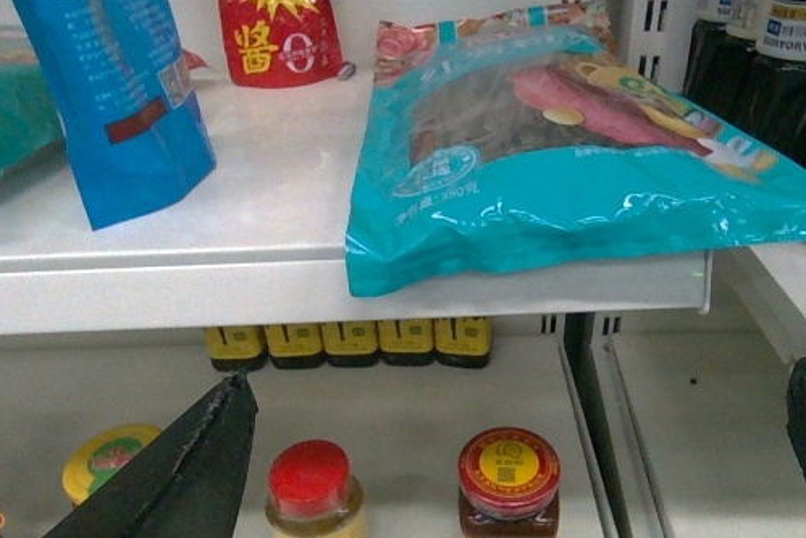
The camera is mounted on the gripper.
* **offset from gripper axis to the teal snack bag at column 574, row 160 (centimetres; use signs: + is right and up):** (4.4, -3.7)
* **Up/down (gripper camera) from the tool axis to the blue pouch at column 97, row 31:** up
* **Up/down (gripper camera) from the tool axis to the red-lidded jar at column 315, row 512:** down
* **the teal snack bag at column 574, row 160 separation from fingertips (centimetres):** 19.6
